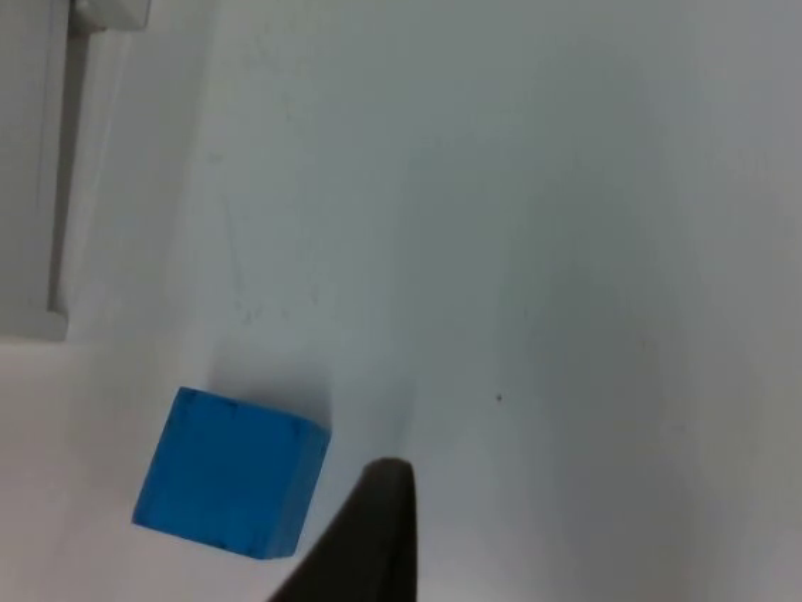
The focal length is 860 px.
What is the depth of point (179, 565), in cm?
33.7
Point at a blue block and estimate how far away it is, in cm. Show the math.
Position in the image: (234, 470)
Edges: (156, 452), (310, 498)
Size in pixels = √((310 - 156)² + (498 - 452)²) = 161 px
Actual size ≈ 6.0 cm
Depth = focal length × actual size / size in pixels = 860 × 6.0 / 161 = 32.0 cm
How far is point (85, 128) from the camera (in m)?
0.398
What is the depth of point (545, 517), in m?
0.333
